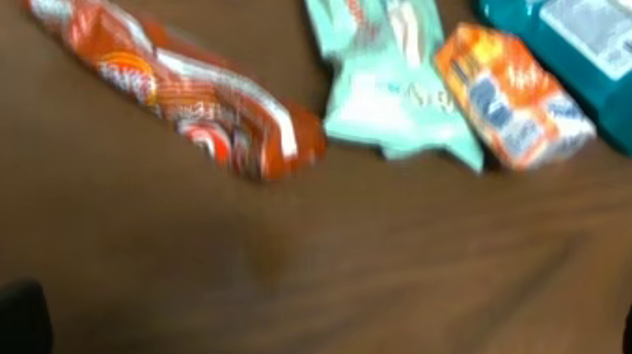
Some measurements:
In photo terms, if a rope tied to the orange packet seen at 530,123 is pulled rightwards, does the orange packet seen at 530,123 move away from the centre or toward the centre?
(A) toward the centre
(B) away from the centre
B
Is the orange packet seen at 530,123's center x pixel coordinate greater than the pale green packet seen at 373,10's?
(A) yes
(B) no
A
